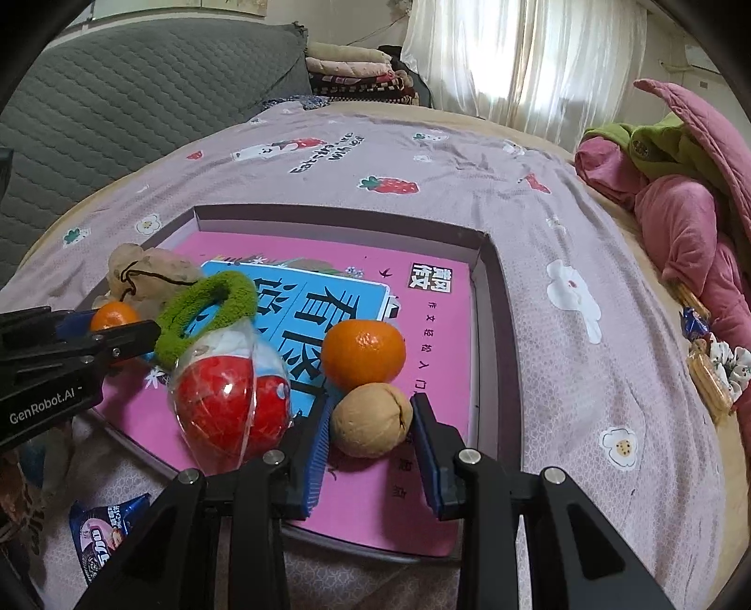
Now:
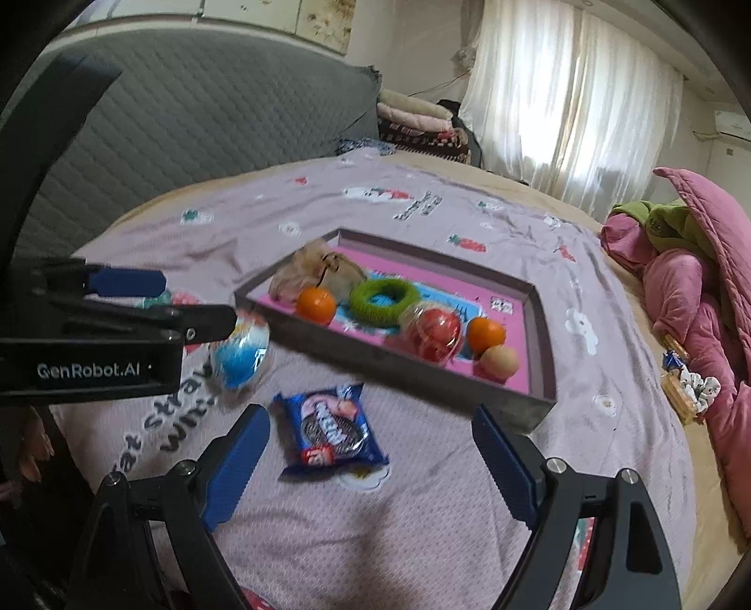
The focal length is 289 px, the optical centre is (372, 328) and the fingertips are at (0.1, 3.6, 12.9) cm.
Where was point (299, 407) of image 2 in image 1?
[78, 535]
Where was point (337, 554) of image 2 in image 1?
out of view
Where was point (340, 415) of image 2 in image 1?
[114, 550]
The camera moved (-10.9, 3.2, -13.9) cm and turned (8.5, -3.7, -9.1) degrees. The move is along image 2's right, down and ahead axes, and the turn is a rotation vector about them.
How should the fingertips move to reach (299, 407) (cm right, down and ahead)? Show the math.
Same point in image 1: (78, 535)
Lens distortion: too large to triangulate
Depth by eye ≈ 18.9 cm
Right of the camera ≈ -5.0 cm
Down from the camera ≈ 5.4 cm
From the fingertips = (right, down, depth) − fingertips = (-5.0, 5.4, 18.9) − (0.1, 3.6, 12.9) = (-5.1, 1.8, 6.0) cm
Between the fingers? no
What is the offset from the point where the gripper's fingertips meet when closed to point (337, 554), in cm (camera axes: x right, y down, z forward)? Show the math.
Same point in image 1: out of view, so can't triangulate
Depth by eye ≈ 13.1 cm
Right of the camera ≈ -2.1 cm
Down from the camera ≈ 13.4 cm
From the fingertips = (right, down, depth) − fingertips = (-2.1, 13.4, 13.1) − (0.1, 3.6, 12.9) = (-2.2, 9.8, 0.2) cm
Between the fingers? no
